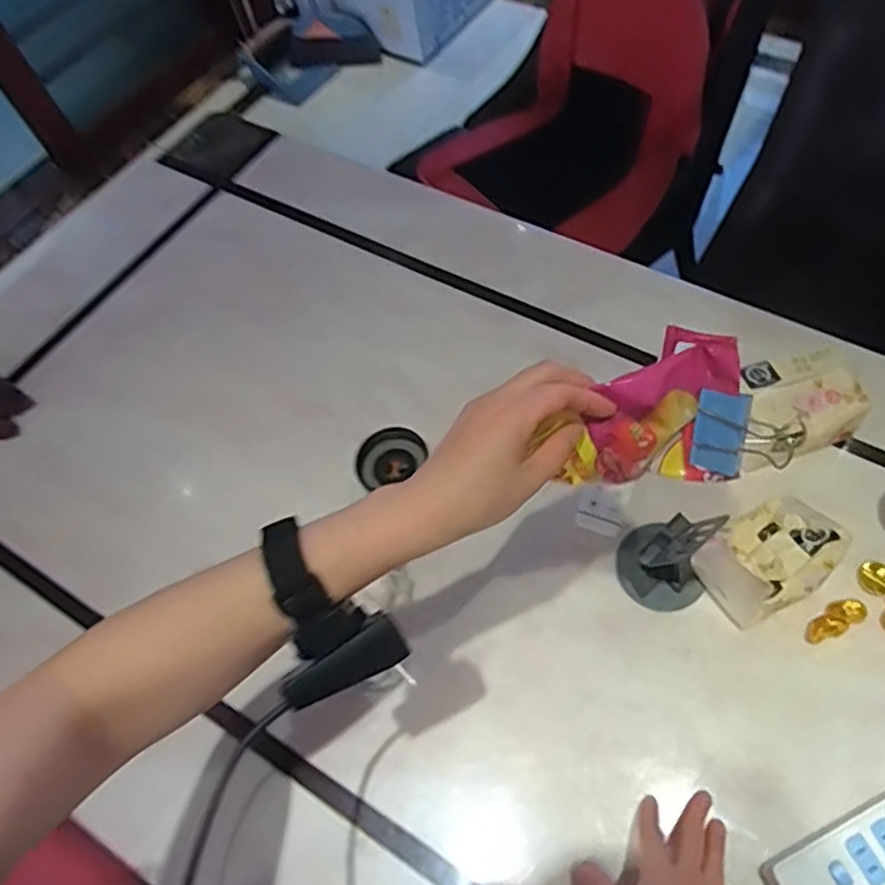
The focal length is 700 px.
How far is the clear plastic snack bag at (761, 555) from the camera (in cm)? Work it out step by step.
Opposite edges: (720, 609), (828, 517)
Real span ≈ 13.2 cm
Apparent span = √((828 − 720)² + (609 − 517)²) = 142 px
Depth = focal length × real span ÷ apparent span = 700 × 13.2 ÷ 142 = 65.1 cm
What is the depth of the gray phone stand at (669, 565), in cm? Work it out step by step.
Opposite edges: (625, 591), (728, 517)
Real span ≈ 11.9 cm
Apparent span = √((728 − 625)² + (591 − 517)²) = 127 px
Depth = focal length × real span ÷ apparent span = 700 × 11.9 ÷ 127 = 65.6 cm
